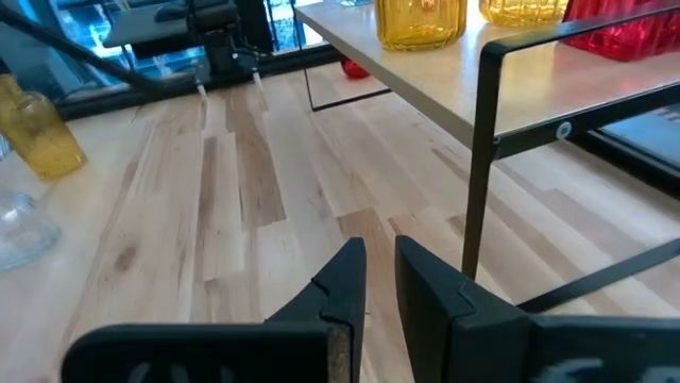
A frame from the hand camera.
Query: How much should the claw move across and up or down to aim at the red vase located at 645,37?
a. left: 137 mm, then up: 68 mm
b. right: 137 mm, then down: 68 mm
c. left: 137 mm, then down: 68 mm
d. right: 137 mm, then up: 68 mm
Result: d. right: 137 mm, then up: 68 mm
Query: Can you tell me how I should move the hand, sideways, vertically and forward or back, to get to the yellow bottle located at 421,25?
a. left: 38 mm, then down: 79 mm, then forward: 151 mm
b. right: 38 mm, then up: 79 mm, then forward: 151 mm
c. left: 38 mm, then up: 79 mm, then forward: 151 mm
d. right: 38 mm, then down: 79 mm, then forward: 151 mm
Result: b. right: 38 mm, then up: 79 mm, then forward: 151 mm
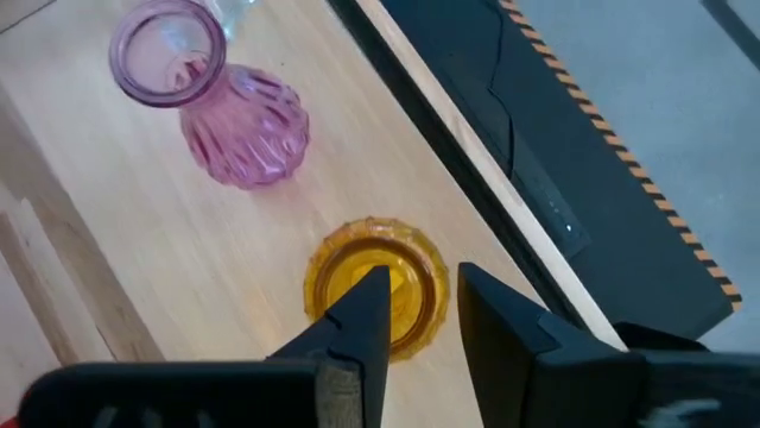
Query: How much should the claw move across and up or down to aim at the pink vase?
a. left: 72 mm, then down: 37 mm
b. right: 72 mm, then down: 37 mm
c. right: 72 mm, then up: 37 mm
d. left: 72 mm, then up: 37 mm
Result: d. left: 72 mm, then up: 37 mm
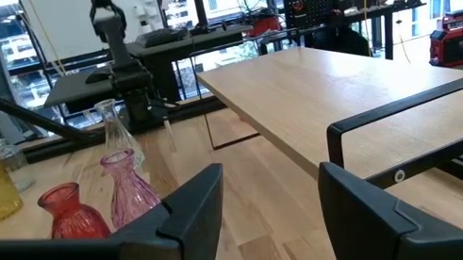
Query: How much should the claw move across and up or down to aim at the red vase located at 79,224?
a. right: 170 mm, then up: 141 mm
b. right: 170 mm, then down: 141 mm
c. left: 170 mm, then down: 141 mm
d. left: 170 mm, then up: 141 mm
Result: c. left: 170 mm, then down: 141 mm
